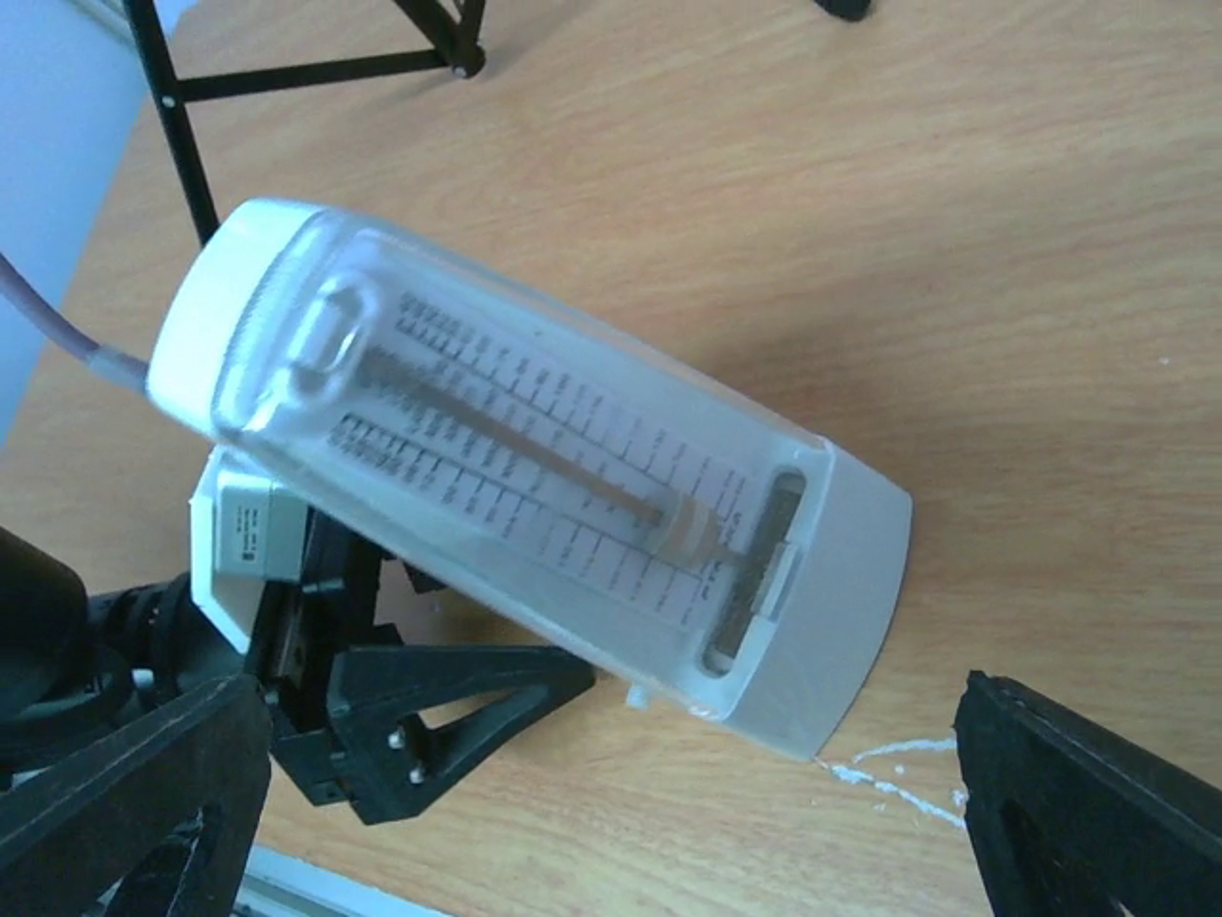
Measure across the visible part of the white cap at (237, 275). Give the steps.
Actual size ≈ 4.1 cm
Endpoints: (173, 415), (273, 198)
Size in the image = sqrt((273 - 173)^2 + (415 - 198)^2) = 239 px
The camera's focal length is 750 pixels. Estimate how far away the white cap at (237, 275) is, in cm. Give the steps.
Depth = focal length * actual size / size in the image = 750 * 4.1 / 239 = 12.9 cm
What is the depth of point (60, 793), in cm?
6.4
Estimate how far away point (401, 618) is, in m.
0.339
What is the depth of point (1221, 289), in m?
0.219
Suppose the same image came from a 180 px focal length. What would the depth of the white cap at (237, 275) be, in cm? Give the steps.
Depth = focal length * actual size / size in the image = 180 * 4.1 / 239 = 3.1 cm
